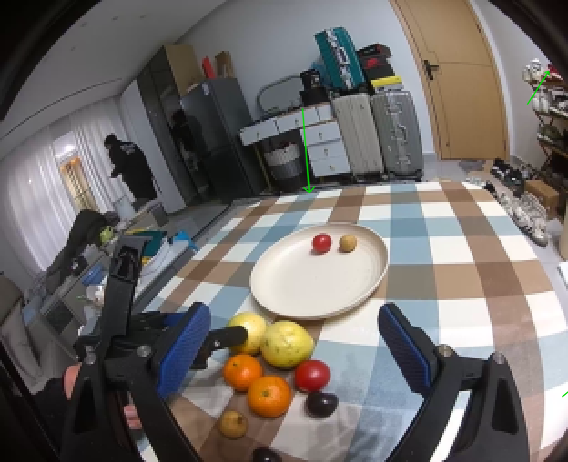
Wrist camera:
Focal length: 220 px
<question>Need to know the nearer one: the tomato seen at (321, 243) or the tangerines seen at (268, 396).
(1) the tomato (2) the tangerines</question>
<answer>2</answer>
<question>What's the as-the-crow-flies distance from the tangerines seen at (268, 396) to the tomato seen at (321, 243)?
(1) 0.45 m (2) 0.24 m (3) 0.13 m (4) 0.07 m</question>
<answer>2</answer>
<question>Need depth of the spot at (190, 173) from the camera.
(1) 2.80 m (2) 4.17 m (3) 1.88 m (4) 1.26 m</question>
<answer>1</answer>
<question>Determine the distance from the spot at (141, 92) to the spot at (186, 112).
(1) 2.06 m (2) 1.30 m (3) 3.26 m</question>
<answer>2</answer>
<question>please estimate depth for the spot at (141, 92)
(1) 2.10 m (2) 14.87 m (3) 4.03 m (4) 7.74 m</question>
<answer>1</answer>
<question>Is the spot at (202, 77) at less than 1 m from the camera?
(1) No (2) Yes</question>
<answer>1</answer>
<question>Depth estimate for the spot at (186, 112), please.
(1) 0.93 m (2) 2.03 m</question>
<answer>2</answer>
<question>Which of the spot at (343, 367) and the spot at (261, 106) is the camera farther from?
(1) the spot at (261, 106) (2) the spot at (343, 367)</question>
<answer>1</answer>
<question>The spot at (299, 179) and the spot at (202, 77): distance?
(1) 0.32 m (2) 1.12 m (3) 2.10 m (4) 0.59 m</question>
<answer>3</answer>
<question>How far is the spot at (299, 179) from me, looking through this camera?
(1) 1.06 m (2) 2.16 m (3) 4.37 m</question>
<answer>2</answer>
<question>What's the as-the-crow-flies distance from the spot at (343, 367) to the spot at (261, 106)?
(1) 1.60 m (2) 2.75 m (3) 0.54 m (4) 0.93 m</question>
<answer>2</answer>
